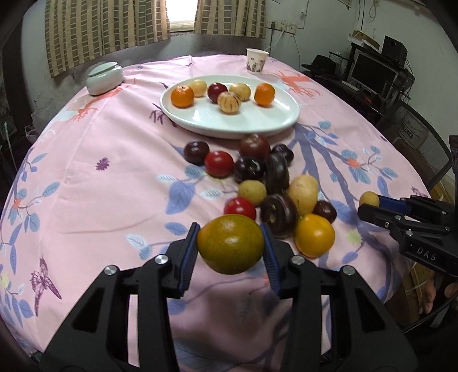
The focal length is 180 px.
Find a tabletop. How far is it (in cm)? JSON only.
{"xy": [86, 177], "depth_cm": 19.1}
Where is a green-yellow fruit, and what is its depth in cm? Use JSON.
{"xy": [230, 243], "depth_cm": 9.1}
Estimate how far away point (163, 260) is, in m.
0.072
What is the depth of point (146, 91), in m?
0.377
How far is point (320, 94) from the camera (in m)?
0.409
